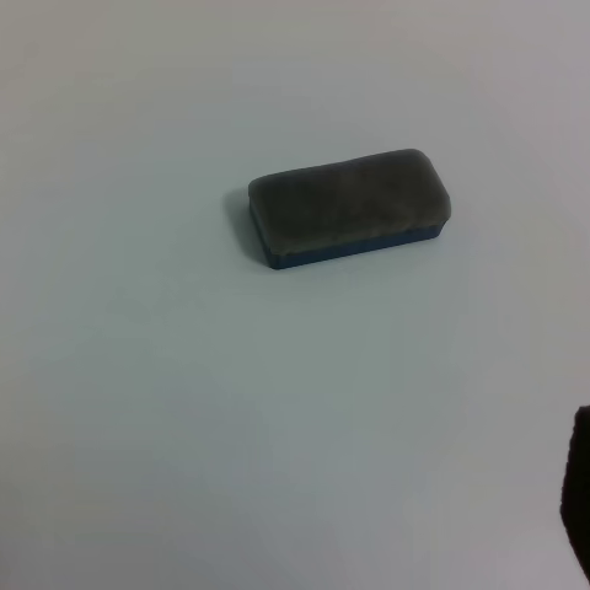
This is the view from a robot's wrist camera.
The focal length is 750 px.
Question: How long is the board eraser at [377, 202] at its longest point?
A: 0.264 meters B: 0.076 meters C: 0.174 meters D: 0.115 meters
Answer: D: 0.115 meters

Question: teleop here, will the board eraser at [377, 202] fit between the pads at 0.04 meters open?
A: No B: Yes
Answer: A: No

